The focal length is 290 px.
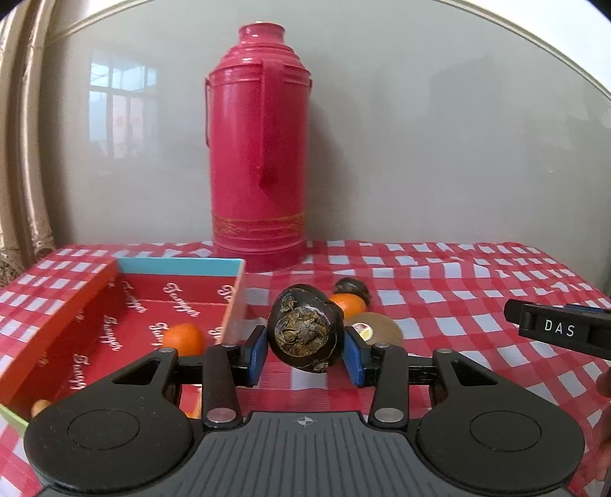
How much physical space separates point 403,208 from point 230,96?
37.7 cm

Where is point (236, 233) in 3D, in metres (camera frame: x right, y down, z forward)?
(-0.094, -0.041, 0.381)

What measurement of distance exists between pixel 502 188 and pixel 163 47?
772 millimetres

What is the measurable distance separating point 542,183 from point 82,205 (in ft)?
3.622

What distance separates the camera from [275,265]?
1.314ft

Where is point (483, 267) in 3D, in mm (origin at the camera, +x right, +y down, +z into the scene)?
(286, 5, 394)

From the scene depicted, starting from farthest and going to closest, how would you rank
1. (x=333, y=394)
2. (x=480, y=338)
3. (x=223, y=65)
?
(x=223, y=65) > (x=480, y=338) > (x=333, y=394)

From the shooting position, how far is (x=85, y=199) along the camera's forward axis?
0.493 metres

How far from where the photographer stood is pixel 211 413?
60 millimetres

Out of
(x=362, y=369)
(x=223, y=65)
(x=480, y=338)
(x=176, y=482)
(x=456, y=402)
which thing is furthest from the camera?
(x=223, y=65)

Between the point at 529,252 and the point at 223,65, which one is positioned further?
the point at 529,252

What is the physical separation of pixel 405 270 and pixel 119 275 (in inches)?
15.09

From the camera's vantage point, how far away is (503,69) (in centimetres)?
39.9

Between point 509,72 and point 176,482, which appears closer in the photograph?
point 176,482

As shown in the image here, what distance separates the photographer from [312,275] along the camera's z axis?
38.8 centimetres

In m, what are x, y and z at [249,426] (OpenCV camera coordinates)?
(-0.013, 0.037, 0.057)

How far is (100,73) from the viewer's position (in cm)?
38.2

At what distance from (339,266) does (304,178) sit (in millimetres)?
141

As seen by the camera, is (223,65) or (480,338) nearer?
(480,338)

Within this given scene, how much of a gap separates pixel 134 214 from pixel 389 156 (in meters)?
0.525

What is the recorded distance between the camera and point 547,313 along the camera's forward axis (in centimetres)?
11.7

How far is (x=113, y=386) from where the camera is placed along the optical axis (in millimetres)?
62

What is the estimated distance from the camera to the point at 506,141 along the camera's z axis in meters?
0.469
